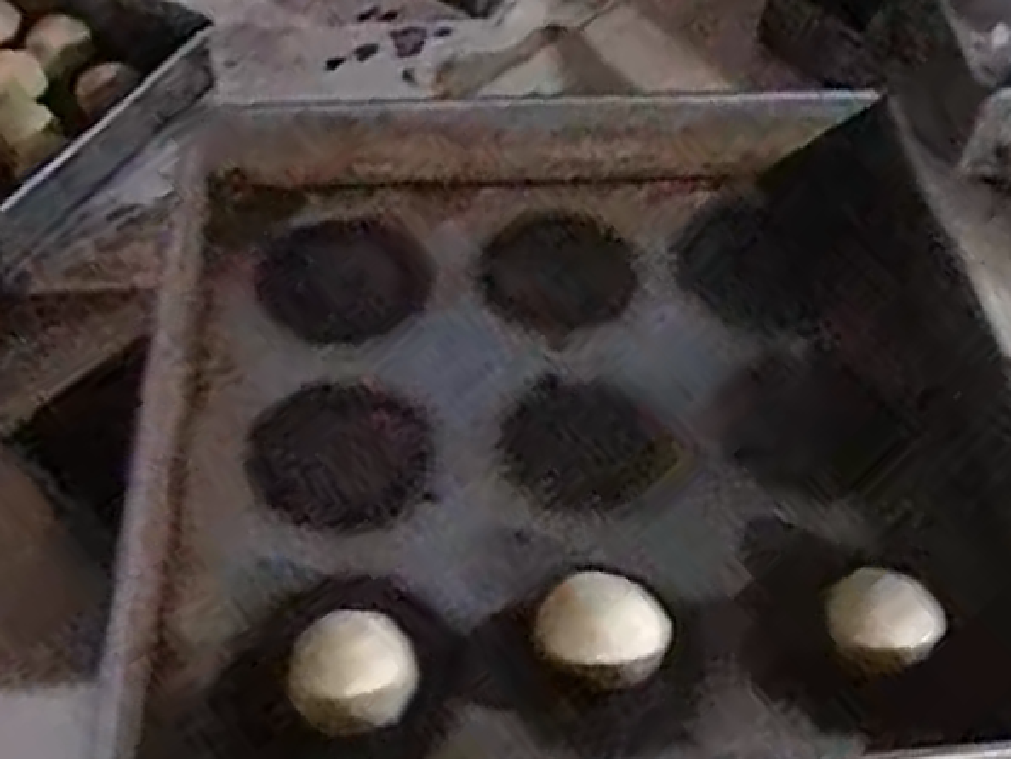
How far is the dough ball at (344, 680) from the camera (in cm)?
52.8
